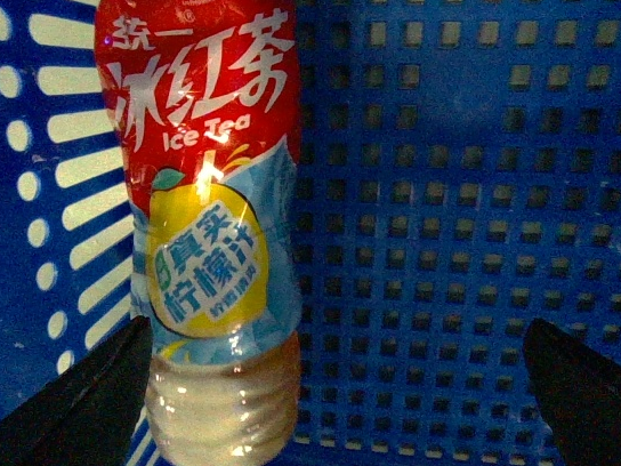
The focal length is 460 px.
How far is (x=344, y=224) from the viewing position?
209 millimetres

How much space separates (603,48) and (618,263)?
9.2 cm

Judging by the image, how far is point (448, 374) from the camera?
230 mm

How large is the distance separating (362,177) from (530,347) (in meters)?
0.114

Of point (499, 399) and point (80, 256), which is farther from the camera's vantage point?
point (499, 399)

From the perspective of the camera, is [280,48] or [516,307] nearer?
[280,48]

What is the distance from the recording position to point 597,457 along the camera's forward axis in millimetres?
81

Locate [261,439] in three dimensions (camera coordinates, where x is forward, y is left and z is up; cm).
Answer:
(17.8, 1.9, -8.1)

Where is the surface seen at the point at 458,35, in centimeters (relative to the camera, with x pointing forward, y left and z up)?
(17.9, -5.8, 7.7)

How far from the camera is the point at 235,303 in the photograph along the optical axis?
0.159 m

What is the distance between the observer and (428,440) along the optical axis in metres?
0.243

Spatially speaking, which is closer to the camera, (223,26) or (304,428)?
(223,26)

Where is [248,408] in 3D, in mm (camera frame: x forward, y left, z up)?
(172, 24, -67)

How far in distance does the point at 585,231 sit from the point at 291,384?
0.143m

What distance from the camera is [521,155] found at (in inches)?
7.57

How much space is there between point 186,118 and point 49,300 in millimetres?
76

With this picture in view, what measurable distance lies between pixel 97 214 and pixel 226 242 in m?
0.053

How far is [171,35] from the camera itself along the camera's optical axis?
0.442ft

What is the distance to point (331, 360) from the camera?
9.21 inches

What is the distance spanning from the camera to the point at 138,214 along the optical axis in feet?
0.521
